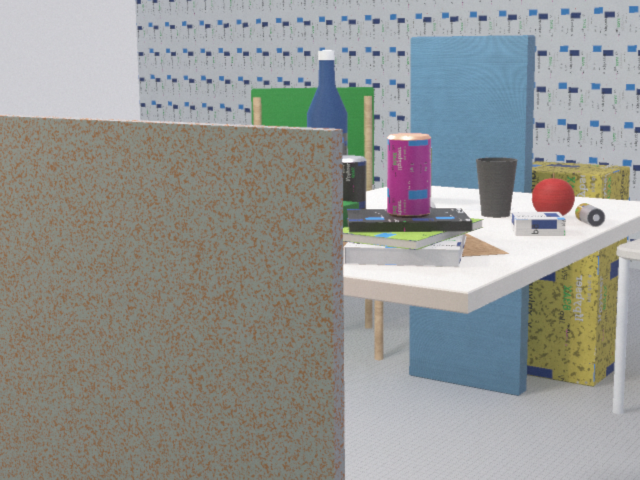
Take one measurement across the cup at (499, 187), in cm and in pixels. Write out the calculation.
Actual size: about 6.1 cm
Endpoints: (479, 187), (513, 187)
Apparent size = 513 - 479 = 34 px
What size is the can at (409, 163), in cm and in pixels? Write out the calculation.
Actual size: about 12.5 cm
Endpoints: (409, 133), (409, 217)
Apparent size = 217 - 133 = 84 px
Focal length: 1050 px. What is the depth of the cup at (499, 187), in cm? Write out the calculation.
Distance from the camera = focal length * actual size / apparent size = 1050 * 6.1 / 34 = 188.4 cm
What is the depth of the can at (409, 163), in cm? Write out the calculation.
Distance from the camera = focal length * actual size / apparent size = 1050 * 12.5 / 84 = 156.2 cm
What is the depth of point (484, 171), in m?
1.894
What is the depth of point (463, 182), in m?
2.999
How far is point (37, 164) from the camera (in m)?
1.279
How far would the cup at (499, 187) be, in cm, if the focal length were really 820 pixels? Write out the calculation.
Distance from the camera = focal length * actual size / apparent size = 820 * 6.1 / 34 = 147.1 cm
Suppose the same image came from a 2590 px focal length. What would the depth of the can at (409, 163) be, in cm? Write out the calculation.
Distance from the camera = focal length * actual size / apparent size = 2590 * 12.5 / 84 = 385.4 cm
